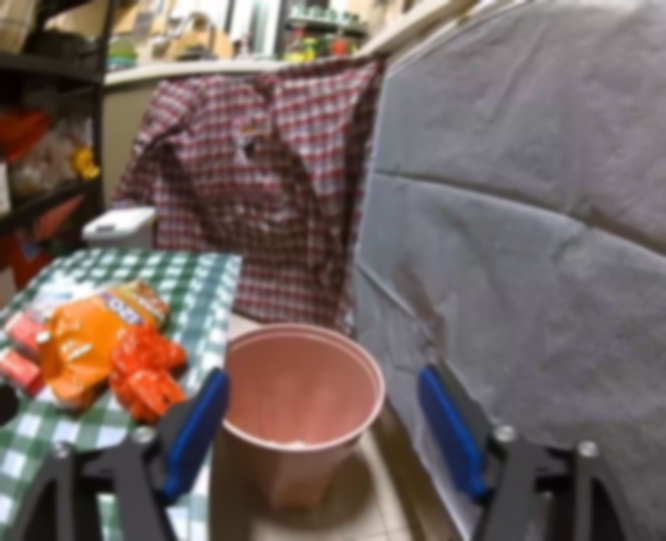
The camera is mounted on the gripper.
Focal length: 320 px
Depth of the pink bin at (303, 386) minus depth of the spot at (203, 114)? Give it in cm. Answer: -27.7 cm
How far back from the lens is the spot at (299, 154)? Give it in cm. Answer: 68.1 cm
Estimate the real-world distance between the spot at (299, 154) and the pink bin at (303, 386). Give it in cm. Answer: 49.6 cm
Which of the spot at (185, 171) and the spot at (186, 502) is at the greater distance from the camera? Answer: the spot at (185, 171)
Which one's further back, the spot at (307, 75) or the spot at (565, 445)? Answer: the spot at (307, 75)
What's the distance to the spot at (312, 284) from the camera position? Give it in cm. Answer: 87.7 cm
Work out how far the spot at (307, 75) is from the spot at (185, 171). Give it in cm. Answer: 47.0 cm
